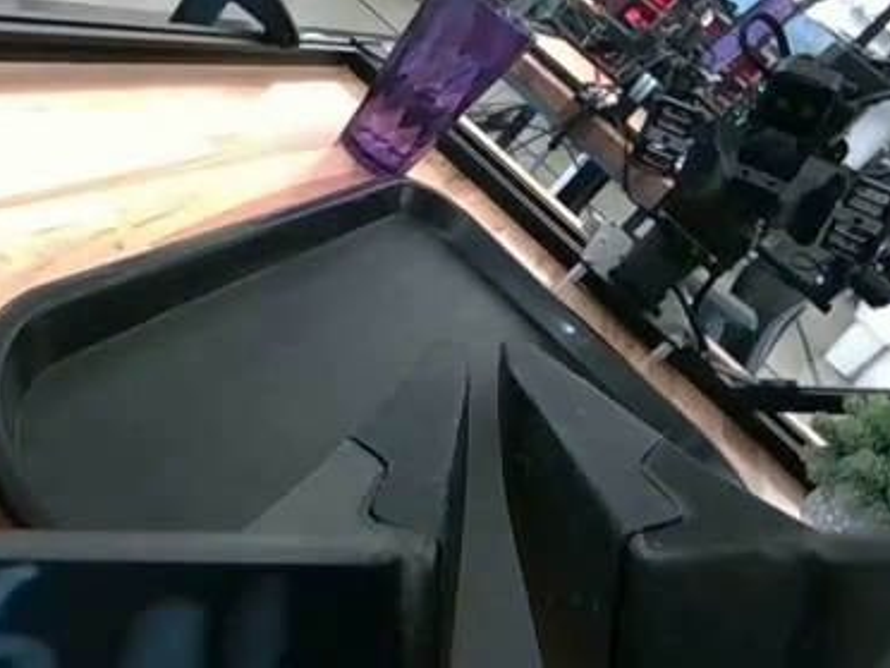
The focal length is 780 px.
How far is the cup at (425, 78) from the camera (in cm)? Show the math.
Real size ≈ 7.1 cm
Edges: (392, 53), (465, 107)
Size in the image = √((465 − 392)² + (107 − 53)²) = 91 px
Distance from the camera = focal length × real size / size in the image = 780 × 7.1 / 91 = 60.9 cm
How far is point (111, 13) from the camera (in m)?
0.500
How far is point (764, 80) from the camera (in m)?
0.566
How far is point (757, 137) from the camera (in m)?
0.568
